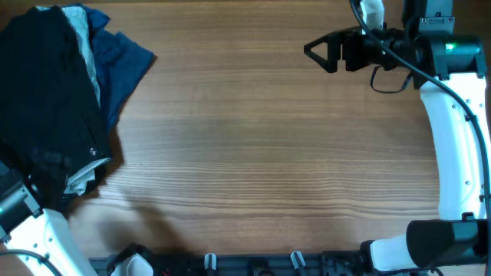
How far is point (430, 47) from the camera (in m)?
0.441
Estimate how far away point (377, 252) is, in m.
0.659
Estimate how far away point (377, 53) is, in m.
0.559
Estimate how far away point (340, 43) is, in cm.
57.3
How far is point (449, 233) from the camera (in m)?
0.397
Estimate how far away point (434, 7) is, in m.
0.476
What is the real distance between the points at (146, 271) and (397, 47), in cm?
58.4
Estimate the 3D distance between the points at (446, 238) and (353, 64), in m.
0.299
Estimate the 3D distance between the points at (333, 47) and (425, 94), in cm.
16.8
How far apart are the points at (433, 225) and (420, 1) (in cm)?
30.5
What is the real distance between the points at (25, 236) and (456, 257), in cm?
53.4
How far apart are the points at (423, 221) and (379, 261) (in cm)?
23.4
